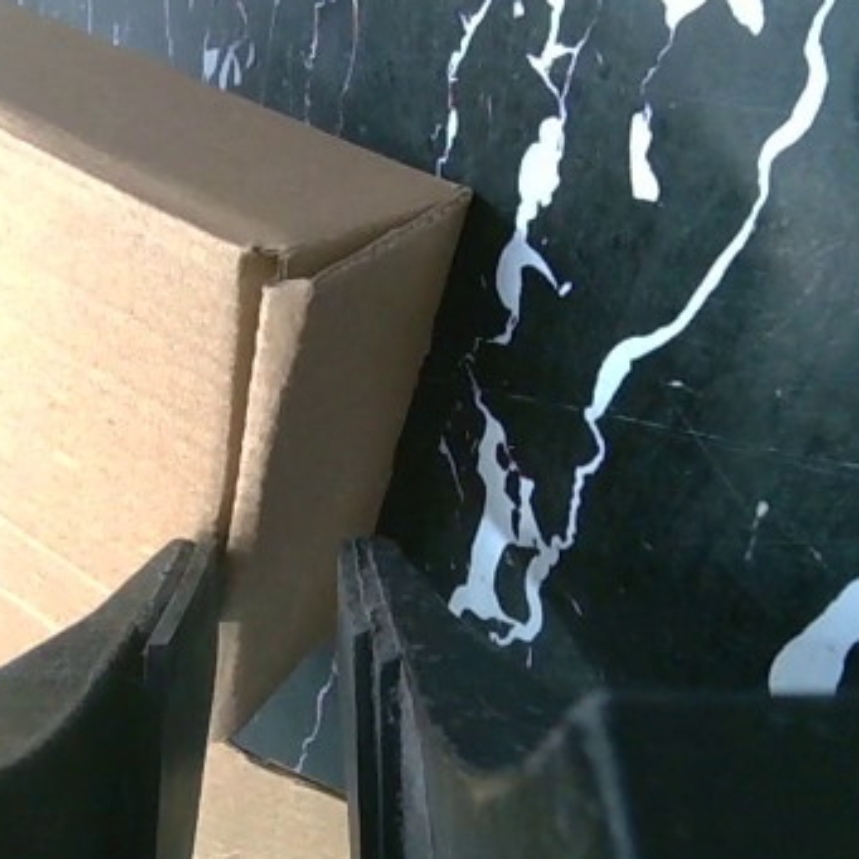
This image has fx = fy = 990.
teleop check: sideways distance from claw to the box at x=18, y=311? left by 3.9 centimetres
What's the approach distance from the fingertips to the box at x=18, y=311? 2.9 centimetres
